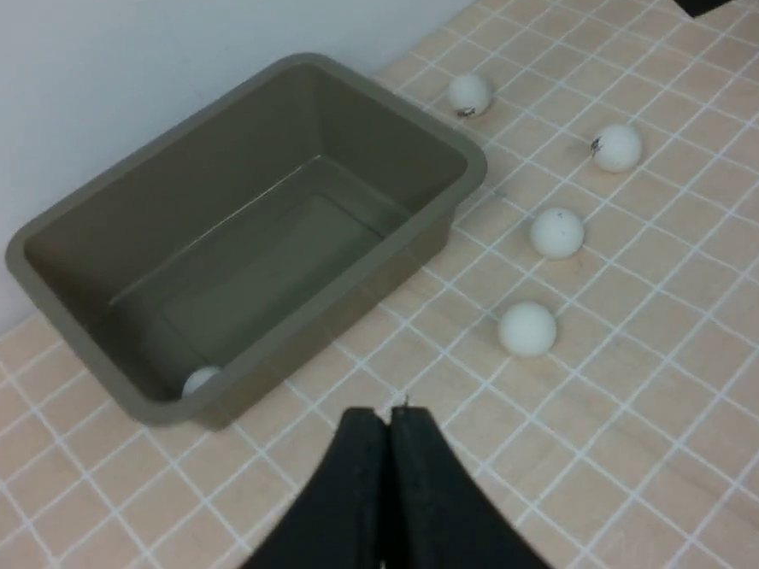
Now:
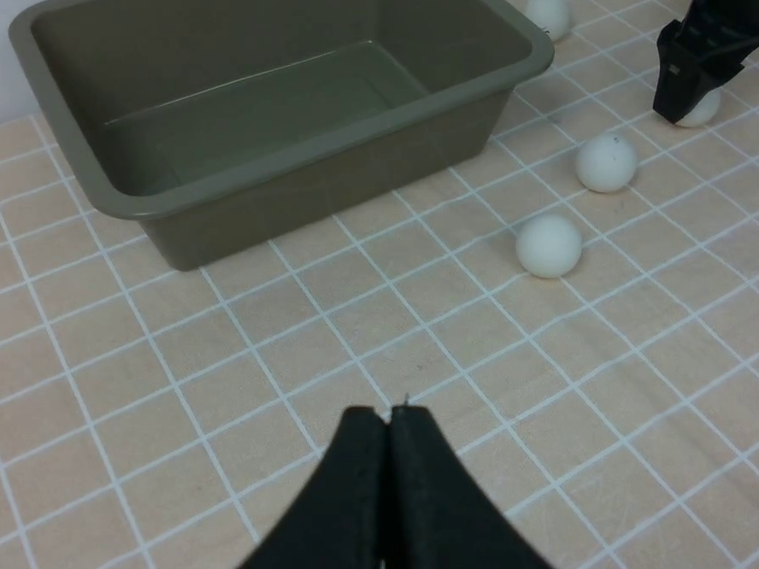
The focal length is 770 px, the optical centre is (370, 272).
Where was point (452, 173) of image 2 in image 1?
[426, 272]
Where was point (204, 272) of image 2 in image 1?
[237, 426]
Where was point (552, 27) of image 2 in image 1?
[477, 103]
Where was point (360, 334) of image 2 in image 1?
hidden
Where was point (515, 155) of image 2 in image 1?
[476, 239]
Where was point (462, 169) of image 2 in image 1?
[434, 265]
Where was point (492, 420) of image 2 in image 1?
[520, 505]
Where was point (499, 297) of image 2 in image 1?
[497, 384]
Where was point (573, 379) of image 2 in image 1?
[579, 448]
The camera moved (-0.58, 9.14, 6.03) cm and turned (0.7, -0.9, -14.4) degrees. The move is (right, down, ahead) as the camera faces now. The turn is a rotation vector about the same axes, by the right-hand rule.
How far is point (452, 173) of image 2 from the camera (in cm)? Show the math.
Same point in image 1: (426, 272)
Lens distortion: small
With the camera's turn undone = (426, 272) rotated by (-0.7, 0.9, 14.4) degrees = (435, 297)
Parallax in y = 297 - 173 = 124 px
Pixels from centre = 297 - 272 = 25 px
Depth = (focal length · move down - pixels from centre · move ahead) / parallax = (770 · 9.14 - 25 · 6.03) / 124 = (7037.8 - 150.75) / 124 = 6887.05 / 124 = 55.5 cm
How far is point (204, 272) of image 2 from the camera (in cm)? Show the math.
Same point in image 1: (237, 426)
Lens distortion: small
With the camera's turn undone = (237, 426) rotated by (-0.7, 0.9, 14.4) degrees = (214, 399)
Parallax in y = 399 - 272 = 127 px
Pixels from centre = 399 - 272 = 127 px
Depth = (focal length · move down - pixels from centre · move ahead) / parallax = (770 · 9.14 - 127 · 6.03) / 127 = (7037.8 - 765.81) / 127 = 6271.99 / 127 = 49.4 cm
